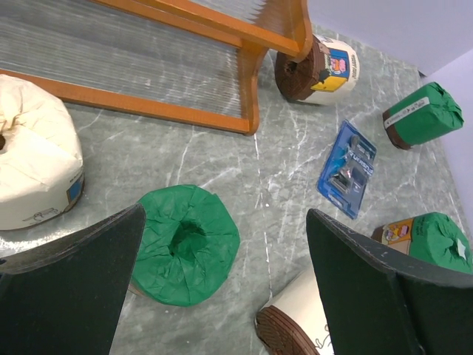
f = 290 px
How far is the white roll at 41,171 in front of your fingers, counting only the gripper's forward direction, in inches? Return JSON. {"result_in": 2.7}
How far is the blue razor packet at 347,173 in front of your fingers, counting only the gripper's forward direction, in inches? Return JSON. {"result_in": 10.8}
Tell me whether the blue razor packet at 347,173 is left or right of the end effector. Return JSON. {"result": "right"}
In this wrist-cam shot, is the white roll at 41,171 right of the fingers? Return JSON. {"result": false}
